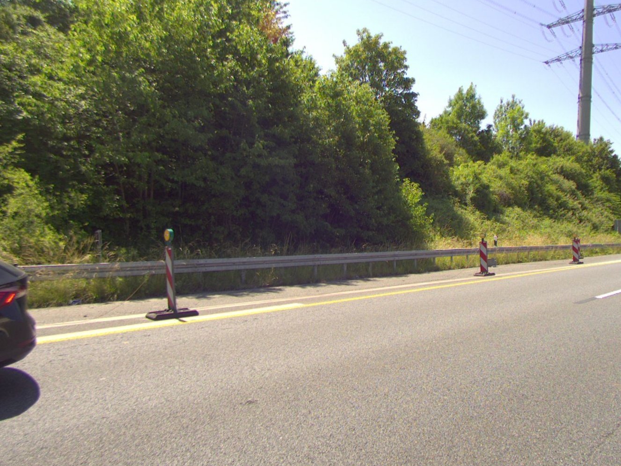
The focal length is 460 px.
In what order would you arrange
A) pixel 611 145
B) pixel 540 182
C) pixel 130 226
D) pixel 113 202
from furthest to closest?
pixel 611 145 > pixel 540 182 > pixel 130 226 > pixel 113 202

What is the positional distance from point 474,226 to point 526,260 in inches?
185

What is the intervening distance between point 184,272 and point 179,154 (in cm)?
523

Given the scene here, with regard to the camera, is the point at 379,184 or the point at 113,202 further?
the point at 379,184

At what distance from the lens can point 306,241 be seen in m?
20.3

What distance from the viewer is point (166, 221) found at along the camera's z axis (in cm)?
1522

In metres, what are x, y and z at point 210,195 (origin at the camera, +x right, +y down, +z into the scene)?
(-3.58, -1.29, 16.86)

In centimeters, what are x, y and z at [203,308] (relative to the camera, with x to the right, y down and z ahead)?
(-204, 139, 905)

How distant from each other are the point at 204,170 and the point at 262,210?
3017 millimetres

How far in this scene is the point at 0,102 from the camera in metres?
13.1

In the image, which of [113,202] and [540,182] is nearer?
[113,202]

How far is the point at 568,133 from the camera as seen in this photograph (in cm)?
5642

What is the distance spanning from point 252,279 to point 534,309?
7.30m

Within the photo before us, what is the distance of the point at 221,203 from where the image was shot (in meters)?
15.7

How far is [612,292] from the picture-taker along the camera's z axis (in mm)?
11175

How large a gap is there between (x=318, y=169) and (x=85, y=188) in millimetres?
7893

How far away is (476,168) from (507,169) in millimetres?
4009

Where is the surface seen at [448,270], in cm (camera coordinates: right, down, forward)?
(532, 140, 1763)

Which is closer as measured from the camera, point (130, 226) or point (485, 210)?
point (130, 226)

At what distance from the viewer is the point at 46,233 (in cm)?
1119

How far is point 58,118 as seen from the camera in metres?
14.6

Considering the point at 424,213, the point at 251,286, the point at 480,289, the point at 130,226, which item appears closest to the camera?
the point at 480,289

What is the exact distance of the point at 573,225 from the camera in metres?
37.1
